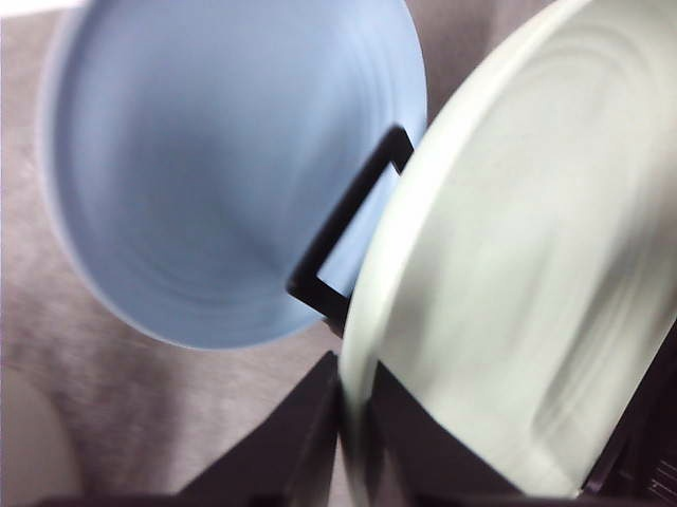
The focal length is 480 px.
| depth order point (455, 71) vs point (511, 104) - farther | Point (455, 71) |
| excess range of point (96, 241) relative to point (459, 325) | 0.040 metres |
| point (525, 385)/point (453, 115) closer to camera | Point (453, 115) |
| point (80, 410) z distance from camera | 0.349 metres |
